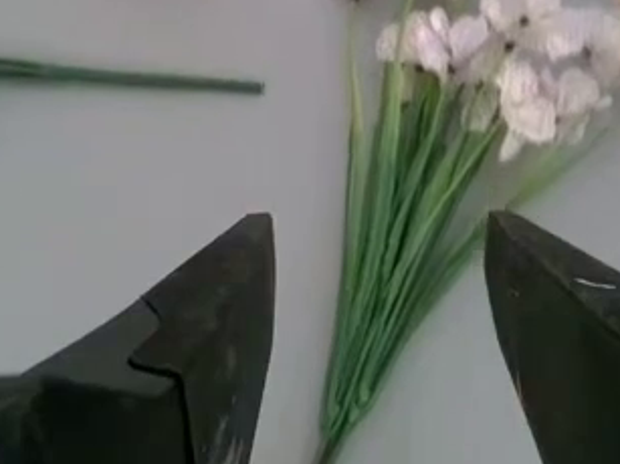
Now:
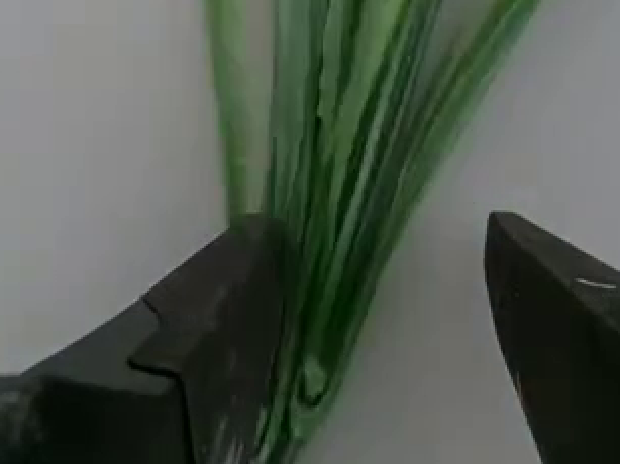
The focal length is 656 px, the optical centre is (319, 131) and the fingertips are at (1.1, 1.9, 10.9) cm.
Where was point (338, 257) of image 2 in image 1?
[381, 342]
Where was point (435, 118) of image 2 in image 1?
[435, 285]
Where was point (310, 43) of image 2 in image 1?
[385, 236]
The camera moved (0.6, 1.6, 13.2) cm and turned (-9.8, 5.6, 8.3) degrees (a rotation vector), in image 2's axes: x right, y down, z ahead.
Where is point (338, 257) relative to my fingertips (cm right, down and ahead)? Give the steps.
In image 1: (381, 342)
Lens distortion: too large to triangulate
Depth ≈ 10.9 cm
Right of the camera = (x − centre x) × depth / focal length = (338 − 319) × 10.9 / 656 = 0.3 cm
Down from the camera = (y − centre y) × depth / focal length = (257 − 131) × 10.9 / 656 = 2.1 cm
From the fingertips = (right, down, depth) − fingertips = (0.3, 2.1, 10.9) − (1.1, 1.9, 10.9) = (-0.8, 0.2, 0.0) cm
Between the fingers? yes
